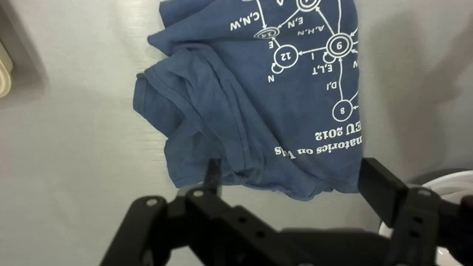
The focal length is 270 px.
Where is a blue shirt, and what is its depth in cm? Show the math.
Location: (265, 107)
Endpoints: (133, 100), (358, 100)
Size in pixels = 358 - 133 = 225 px
Actual size: about 28.2 cm
Depth = focal length * actual size / size in pixels = 270 * 28.2 / 225 = 33.8 cm
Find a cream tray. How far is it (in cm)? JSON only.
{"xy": [4, 81], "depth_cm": 30.5}
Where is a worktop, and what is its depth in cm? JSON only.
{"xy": [92, 166], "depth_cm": 41.4}
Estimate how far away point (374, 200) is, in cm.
14.3
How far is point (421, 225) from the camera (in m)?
0.090
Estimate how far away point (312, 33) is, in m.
0.300
